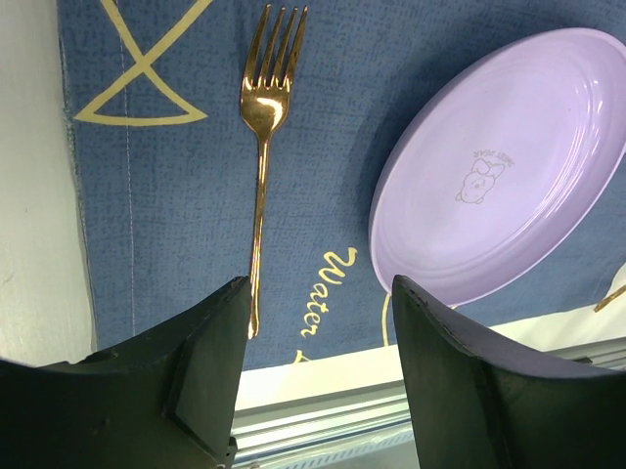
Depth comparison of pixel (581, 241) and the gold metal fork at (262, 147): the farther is pixel (581, 241).
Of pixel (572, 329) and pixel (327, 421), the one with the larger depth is pixel (572, 329).
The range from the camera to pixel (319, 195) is 22.2 cm.
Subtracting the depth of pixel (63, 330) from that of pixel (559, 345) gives 34.4 cm.
